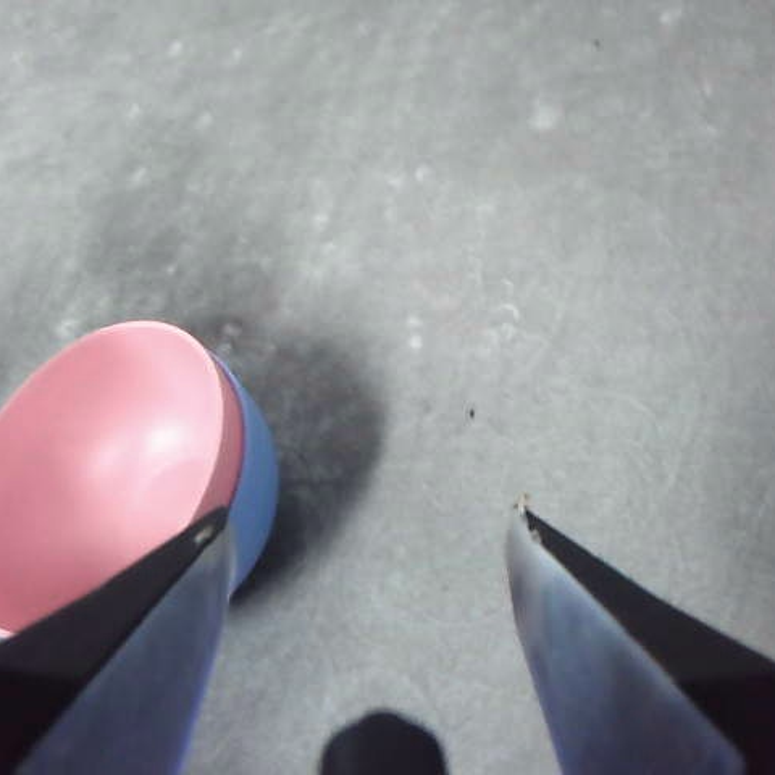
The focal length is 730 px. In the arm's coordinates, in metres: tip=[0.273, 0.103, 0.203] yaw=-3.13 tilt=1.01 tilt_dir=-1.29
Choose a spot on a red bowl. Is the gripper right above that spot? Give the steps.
Red bowl: at (92, 470)
Going straight down, the gripper lands at: (562, 704)
Error right in the image ≈ -0.226 m
Error up in the image ≈ 0.124 m
Image right, in the arm's axes = (cos(yaw), sin(yaw)) = (cos(-3.13), sin(-3.13)) = (-1.000, -0.012)
Image up, in the arm's axes = (-sin(yaw), cos(yaw)) = (0.012, -1.000)
Move = error right × image right + error up × image up = -0.226 × (-1.000, -0.012) + 0.124 × (0.012, -1.000) = (0.227, -0.121) m
New position = tip + move = (0.273, 0.103) + (0.227, -0.121) = (0.500, -0.018) m
Distance to move = √(0.227² + (-0.121)²) = 0.257 m
Lined up (within 0.02 m)? 0.257 ≥ 0.02, so no
